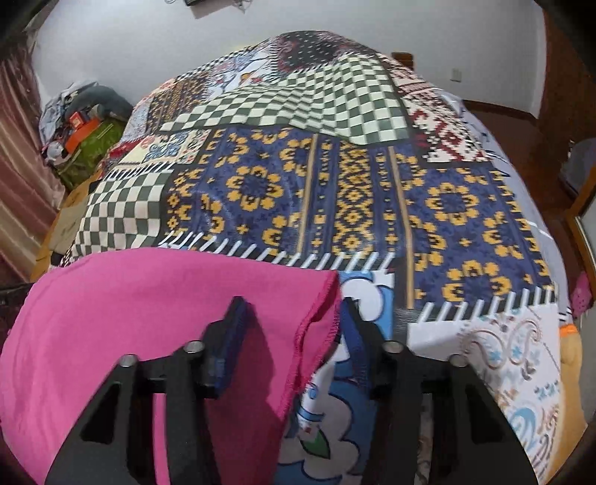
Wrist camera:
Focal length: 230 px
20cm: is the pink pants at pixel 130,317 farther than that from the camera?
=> no
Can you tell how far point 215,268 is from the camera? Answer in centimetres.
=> About 12.6cm from the camera.
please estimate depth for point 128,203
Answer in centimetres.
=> About 16.3cm.
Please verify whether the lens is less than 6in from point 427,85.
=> no
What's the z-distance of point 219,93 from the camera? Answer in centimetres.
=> About 34.7cm from the camera.
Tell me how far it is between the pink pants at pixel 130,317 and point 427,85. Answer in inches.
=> It comes to 15.2in.
